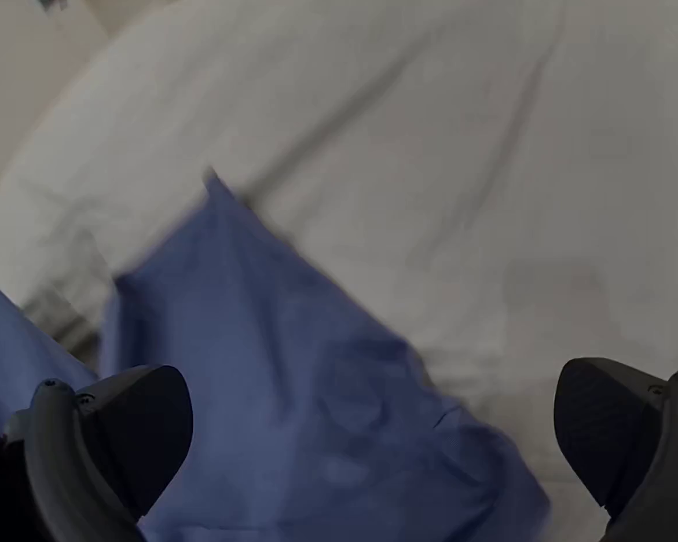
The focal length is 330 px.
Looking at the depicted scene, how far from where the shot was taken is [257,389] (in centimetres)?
16.9

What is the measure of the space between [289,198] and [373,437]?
0.483 ft

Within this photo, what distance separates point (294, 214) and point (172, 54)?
0.443 meters

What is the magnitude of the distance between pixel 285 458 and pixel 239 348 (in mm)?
68

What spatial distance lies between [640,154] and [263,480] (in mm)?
286

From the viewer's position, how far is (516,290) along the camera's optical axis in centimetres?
14.2

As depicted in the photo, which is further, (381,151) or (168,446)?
(381,151)

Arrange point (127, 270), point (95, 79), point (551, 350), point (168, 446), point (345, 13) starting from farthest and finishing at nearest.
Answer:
1. point (95, 79)
2. point (345, 13)
3. point (127, 270)
4. point (551, 350)
5. point (168, 446)

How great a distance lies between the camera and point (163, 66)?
40.1 centimetres

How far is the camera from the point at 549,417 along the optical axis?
11.9 centimetres

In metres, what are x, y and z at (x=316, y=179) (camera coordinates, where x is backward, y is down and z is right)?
(-0.207, -0.058, -0.015)

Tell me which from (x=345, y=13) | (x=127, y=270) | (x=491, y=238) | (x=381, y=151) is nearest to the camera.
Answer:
(x=491, y=238)

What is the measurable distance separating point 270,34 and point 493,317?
0.391 metres

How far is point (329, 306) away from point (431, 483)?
0.100 metres

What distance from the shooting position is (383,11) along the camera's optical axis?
27.5 cm

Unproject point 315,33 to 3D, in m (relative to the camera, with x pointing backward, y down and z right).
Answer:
(-0.290, -0.251, -0.030)

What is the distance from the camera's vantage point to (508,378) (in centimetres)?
13.1

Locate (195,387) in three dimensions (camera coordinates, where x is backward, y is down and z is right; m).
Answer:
(-0.189, 0.075, -0.089)

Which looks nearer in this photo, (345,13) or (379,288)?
(379,288)

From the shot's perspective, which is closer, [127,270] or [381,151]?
[381,151]

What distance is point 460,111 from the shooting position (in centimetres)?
19.1

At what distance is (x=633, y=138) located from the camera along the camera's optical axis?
14.0cm

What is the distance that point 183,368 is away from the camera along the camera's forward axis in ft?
0.644
